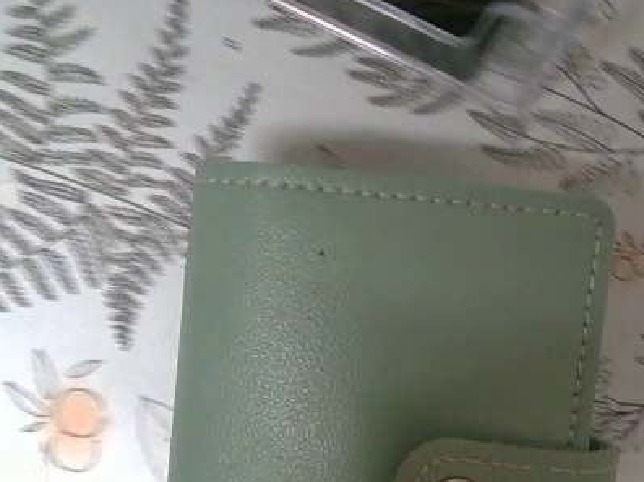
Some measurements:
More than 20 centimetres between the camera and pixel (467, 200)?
no

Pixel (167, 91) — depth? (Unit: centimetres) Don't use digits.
fourteen centimetres

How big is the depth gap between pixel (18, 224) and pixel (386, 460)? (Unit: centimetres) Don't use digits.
four centimetres

